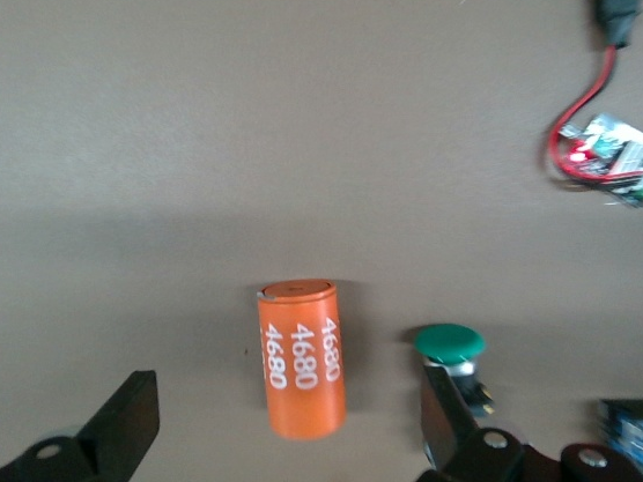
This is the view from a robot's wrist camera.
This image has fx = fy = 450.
TCP lateral offset to the green button - right by 81 mm
forward gripper travel left to the green button - 86 mm
the orange cylinder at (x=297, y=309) approach-axis distance ahead of gripper - 78 mm
up-down alignment to the orange cylinder, tool frame - up by 2 mm
